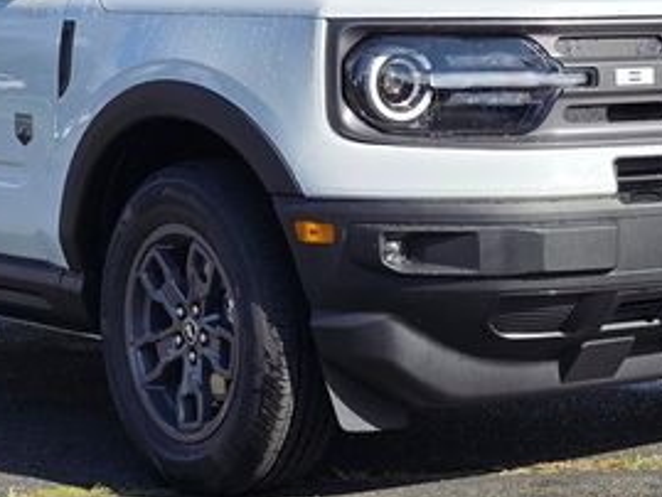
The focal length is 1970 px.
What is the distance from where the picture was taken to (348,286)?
433 cm

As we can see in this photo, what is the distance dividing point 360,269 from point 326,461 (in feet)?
3.32

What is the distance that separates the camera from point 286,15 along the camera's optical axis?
14.6ft

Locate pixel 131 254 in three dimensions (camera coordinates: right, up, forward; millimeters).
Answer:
(-496, -15, 4899)

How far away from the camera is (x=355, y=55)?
14.2ft

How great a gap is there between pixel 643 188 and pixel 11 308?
1.96 meters

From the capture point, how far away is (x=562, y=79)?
4352 millimetres

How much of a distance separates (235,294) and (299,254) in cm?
24

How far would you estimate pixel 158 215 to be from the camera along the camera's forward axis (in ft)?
15.7

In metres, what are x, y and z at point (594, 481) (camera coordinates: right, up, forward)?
(0.64, -0.56, 4.84)

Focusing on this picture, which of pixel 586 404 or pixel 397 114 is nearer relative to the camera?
pixel 397 114

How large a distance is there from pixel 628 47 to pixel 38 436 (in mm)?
2163

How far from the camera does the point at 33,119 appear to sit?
208 inches

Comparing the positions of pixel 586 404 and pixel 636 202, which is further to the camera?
pixel 586 404

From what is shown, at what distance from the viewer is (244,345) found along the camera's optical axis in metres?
4.55

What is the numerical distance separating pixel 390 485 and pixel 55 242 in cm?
113

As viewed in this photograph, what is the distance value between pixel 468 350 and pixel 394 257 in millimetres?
295

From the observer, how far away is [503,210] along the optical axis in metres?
4.27

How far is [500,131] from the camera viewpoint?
4.34m

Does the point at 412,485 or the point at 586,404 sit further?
the point at 586,404

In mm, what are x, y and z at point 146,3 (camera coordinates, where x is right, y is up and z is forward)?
(-463, 613, 4906)
